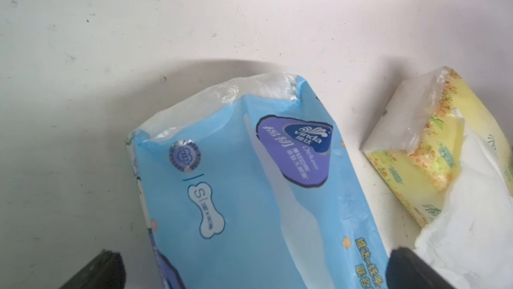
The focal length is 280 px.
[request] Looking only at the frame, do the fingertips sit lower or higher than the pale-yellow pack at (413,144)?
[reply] In the frame, the fingertips appear lower than the pale-yellow pack at (413,144).
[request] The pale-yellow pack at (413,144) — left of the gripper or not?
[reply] no
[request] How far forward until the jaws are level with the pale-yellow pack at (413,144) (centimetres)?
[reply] Estimated 10.1 centimetres.
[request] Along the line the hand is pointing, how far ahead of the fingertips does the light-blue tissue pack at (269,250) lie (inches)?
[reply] 0.7 inches in the pointing direction.
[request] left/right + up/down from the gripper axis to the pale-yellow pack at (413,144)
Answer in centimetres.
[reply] You'd move 11.0 centimetres to the right and 2.5 centimetres down.
